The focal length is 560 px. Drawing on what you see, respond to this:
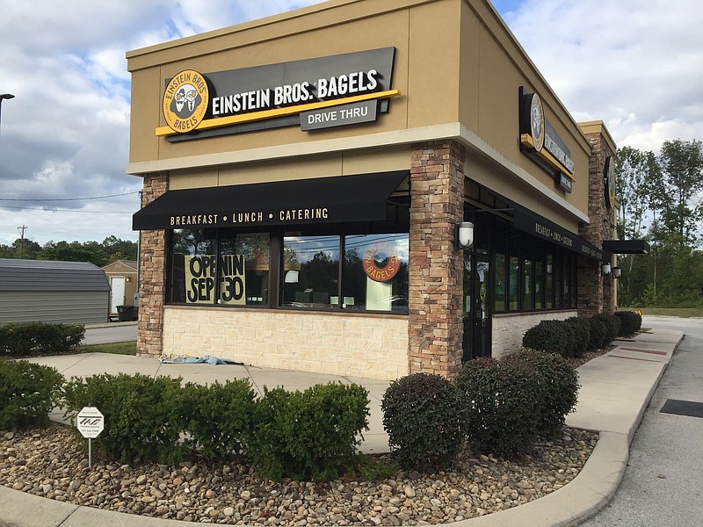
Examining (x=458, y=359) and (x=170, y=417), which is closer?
(x=170, y=417)

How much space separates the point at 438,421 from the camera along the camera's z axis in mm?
4633

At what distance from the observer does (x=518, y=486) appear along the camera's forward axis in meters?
4.74

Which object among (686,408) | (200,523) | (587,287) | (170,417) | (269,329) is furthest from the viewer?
(587,287)

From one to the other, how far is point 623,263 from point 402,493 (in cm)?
6185

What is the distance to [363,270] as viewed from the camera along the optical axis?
385 inches

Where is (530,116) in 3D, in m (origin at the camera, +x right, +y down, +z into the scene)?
(3.83, -3.16, 11.95)

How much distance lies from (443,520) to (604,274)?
1730 cm

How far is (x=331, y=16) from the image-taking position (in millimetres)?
9883

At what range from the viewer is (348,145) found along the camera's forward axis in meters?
9.49

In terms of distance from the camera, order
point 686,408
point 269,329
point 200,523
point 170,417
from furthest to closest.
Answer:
point 269,329, point 686,408, point 170,417, point 200,523

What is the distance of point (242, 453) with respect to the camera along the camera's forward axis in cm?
483

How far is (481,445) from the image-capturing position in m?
5.43

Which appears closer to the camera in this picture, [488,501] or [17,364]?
[488,501]

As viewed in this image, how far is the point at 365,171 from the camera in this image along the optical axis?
9.56 m

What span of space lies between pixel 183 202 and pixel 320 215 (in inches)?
141

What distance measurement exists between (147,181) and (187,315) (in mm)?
3163

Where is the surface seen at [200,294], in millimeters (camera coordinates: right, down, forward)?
(-3107, 643, 11484)

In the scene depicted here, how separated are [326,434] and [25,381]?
3417mm

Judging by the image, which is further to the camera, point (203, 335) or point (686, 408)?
point (203, 335)

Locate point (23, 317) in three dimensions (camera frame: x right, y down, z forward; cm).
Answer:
(-1476, 243, 2505)

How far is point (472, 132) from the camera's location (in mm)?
9070

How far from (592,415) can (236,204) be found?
6691 millimetres
